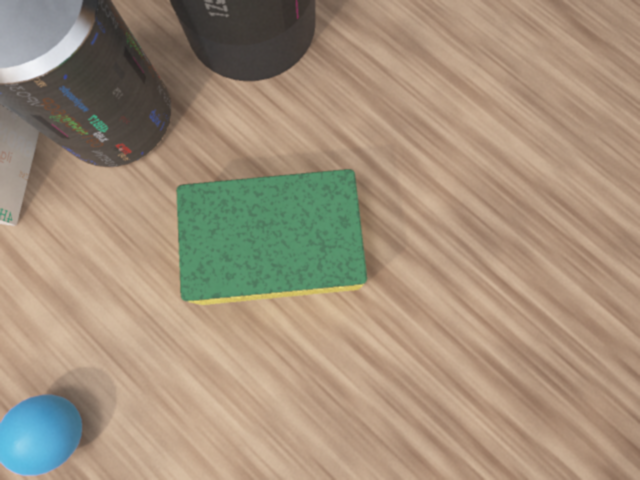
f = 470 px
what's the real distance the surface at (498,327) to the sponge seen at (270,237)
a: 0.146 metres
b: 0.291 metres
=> a
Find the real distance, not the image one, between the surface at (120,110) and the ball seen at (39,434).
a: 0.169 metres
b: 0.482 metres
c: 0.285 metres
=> a
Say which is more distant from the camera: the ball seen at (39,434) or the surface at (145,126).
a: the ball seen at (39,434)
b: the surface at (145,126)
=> b
